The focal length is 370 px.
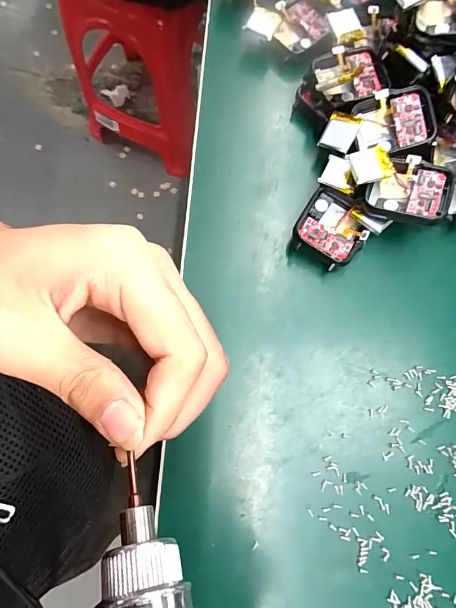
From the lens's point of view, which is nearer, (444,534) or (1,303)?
(1,303)

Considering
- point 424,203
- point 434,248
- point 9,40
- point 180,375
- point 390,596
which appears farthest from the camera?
point 9,40

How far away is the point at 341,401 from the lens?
0.653 ft

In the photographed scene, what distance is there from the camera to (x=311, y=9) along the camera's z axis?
10.21 inches

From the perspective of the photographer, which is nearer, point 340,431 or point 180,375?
point 180,375

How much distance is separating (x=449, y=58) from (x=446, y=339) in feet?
0.535

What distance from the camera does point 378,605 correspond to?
171mm

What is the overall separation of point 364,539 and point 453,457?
0.063 metres

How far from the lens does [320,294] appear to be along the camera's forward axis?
21.6 centimetres

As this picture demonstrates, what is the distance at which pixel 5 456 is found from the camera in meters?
0.232

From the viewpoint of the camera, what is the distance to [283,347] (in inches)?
8.09

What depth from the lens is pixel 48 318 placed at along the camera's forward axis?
0.404ft

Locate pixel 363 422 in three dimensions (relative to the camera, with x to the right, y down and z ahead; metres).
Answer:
(0.073, 0.064, 0.196)

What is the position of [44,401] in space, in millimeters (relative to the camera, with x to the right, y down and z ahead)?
(-131, 70, 258)

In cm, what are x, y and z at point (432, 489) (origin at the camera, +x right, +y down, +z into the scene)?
(10.5, 9.6, 18.6)

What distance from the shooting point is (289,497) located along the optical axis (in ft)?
0.607

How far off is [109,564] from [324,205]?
0.199 metres

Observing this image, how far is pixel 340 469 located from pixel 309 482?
0.018m

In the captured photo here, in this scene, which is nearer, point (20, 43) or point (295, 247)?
point (295, 247)

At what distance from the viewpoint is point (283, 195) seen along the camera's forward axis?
234 millimetres

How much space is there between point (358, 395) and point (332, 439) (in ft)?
0.091

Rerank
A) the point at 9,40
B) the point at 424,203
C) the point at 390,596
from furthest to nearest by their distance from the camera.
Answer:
1. the point at 9,40
2. the point at 424,203
3. the point at 390,596

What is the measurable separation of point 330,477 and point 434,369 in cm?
8.3
